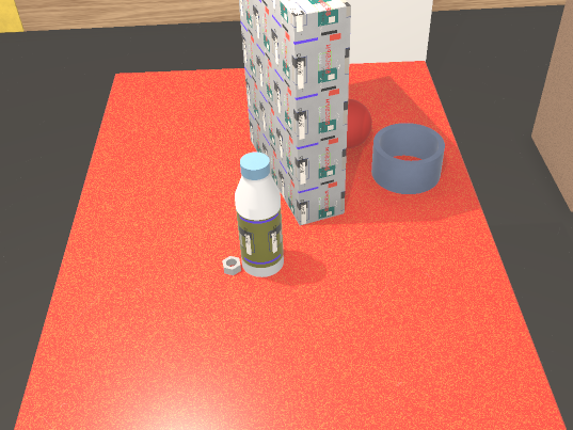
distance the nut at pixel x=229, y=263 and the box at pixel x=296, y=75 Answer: 22.8 centimetres
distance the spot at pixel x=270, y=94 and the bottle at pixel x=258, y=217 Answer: 17.2 centimetres
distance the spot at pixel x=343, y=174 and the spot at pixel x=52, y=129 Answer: 205.9 centimetres
